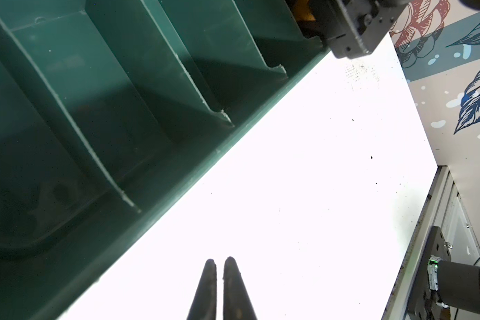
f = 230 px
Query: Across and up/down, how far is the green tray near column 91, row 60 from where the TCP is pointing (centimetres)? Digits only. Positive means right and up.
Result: [-8.1, +6.2]
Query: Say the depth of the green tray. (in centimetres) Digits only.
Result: 15.0
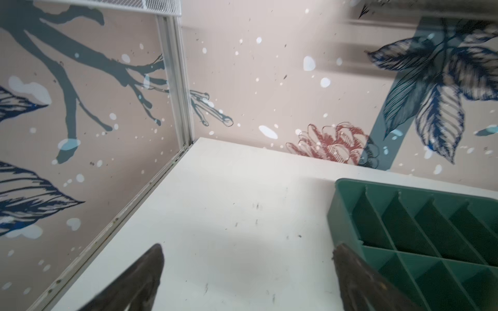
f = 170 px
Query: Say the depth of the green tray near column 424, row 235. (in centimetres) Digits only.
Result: 26.7
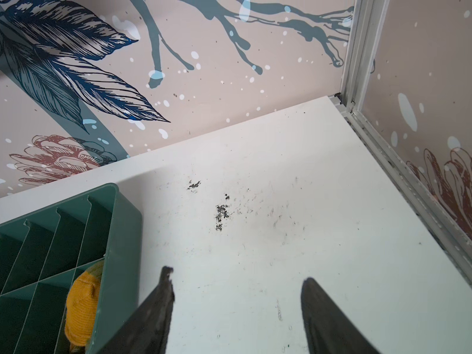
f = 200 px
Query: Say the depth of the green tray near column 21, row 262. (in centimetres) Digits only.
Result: 32.4
